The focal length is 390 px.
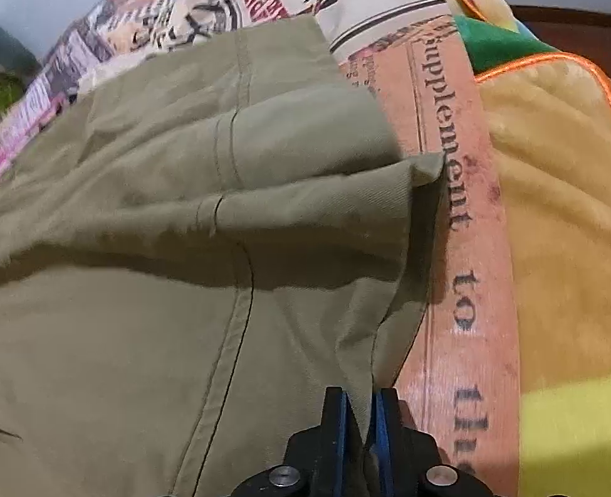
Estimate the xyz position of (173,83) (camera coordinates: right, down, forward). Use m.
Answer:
(-0.103, -0.128, 0.267)

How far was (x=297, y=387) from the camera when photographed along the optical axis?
0.12 meters

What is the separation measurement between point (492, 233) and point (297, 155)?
3.28 inches

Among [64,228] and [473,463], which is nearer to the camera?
[473,463]

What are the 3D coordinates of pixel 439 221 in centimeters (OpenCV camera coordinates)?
(5.4, -1.2, 15.2)

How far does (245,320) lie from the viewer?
5.53 inches

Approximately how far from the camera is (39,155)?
28.5cm

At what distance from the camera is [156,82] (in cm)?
27.8

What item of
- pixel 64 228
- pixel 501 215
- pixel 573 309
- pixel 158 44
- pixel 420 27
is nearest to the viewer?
pixel 573 309

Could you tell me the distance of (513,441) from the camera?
98 millimetres

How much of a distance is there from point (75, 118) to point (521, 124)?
343 mm

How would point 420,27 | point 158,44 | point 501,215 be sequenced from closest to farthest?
point 501,215 < point 420,27 < point 158,44

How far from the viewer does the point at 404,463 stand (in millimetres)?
78

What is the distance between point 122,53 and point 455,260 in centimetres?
57.4

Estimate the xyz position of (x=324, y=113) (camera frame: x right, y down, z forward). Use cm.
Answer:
(0.6, -5.5, 15.2)

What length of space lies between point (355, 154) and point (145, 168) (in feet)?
0.34

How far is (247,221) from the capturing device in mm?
146

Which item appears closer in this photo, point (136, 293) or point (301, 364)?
point (301, 364)

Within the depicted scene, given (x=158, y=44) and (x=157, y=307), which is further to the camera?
(x=158, y=44)

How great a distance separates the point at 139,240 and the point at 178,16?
1.524ft

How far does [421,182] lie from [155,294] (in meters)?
0.12

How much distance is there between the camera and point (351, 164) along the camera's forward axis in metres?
0.14

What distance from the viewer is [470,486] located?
6.4cm
